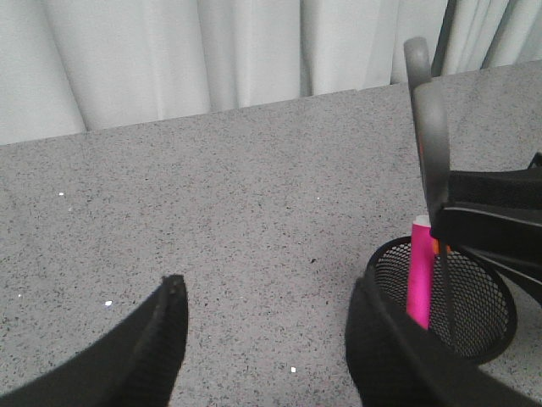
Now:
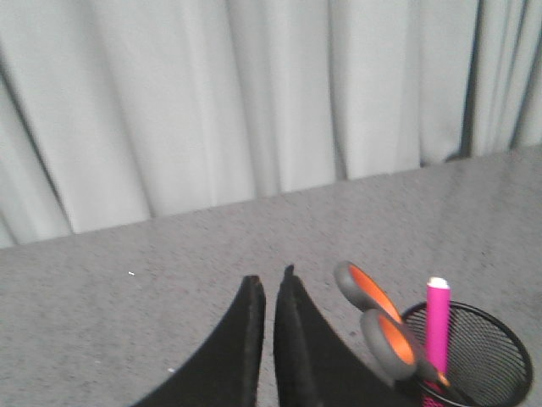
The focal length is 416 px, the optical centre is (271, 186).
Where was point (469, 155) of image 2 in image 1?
[440, 75]
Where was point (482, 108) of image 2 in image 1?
[461, 19]
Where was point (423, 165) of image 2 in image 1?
[392, 83]
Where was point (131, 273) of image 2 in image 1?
[61, 194]
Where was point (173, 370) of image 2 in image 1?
[111, 303]
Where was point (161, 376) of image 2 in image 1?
[96, 311]
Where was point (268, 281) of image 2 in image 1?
[223, 204]
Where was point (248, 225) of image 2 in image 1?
[200, 143]
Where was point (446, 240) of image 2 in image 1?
[415, 162]
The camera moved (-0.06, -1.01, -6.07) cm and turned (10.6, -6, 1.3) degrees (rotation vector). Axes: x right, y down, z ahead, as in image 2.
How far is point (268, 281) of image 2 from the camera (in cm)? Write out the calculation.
Match in image 1: (223, 204)
Lens distortion: small
With the camera's turn undone = (223, 204) rotated by (-10.6, 6, -1.3) degrees = (268, 283)
Parallax in y = 283 - 281 = 2 px, too small to triangulate
Estimated depth ≈ 48.5 cm
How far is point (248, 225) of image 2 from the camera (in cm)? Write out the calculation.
Match in image 1: (200, 143)
Lens distortion: small
With the camera's turn undone = (200, 143) rotated by (-10.6, 6, -1.3) degrees = (244, 221)
Parallax in x = 244 - 248 = -4 px, too small to triangulate
Estimated depth ≈ 57.5 cm
